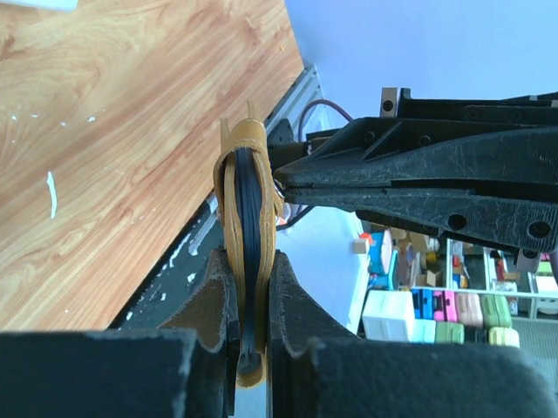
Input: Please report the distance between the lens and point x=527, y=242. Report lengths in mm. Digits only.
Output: 166
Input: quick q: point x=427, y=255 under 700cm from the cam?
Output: yes
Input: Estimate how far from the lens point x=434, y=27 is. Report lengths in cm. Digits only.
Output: 65.0
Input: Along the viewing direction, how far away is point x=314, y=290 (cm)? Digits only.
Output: 69.9
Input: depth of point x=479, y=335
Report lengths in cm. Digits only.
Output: 399.6
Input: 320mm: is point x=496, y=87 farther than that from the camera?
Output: yes
